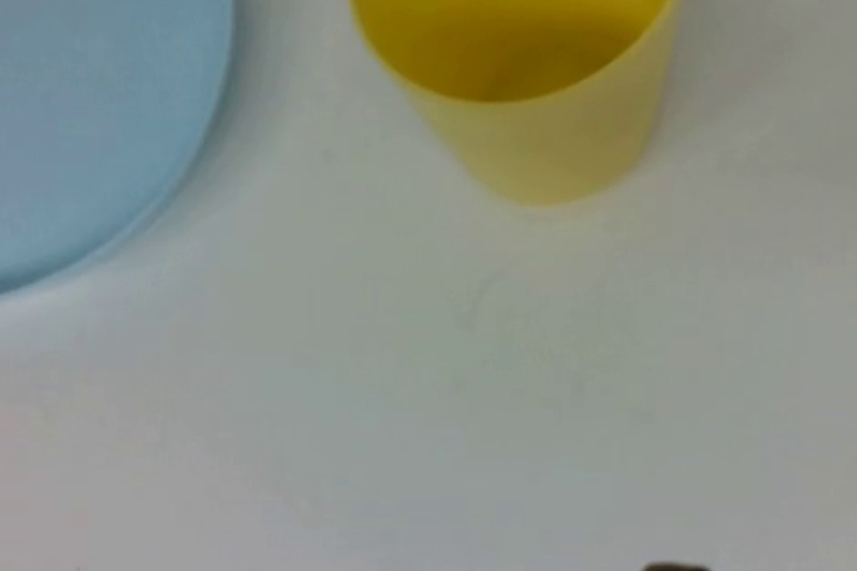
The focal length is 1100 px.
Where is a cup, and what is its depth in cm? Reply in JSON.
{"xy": [516, 6], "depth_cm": 31.6}
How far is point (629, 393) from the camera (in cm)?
31.3
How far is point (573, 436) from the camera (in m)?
0.314
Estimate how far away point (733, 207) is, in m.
0.319
